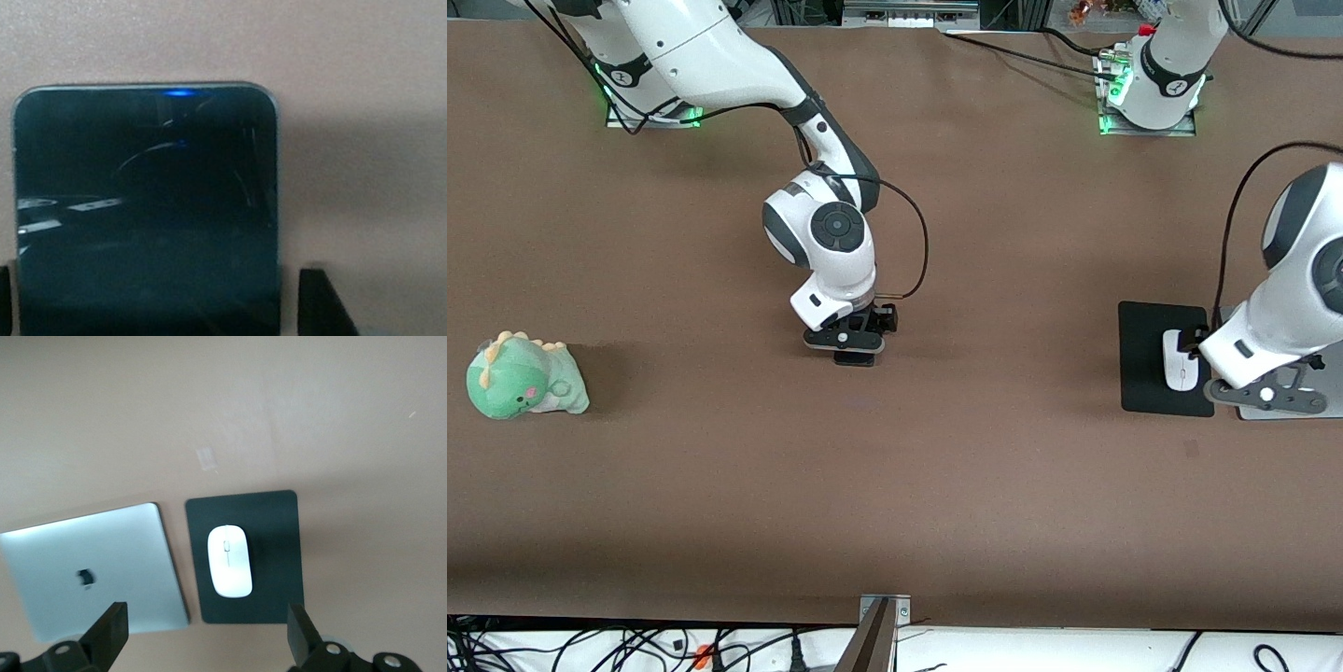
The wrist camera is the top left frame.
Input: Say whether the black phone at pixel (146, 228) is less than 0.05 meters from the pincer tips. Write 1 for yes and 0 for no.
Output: 1
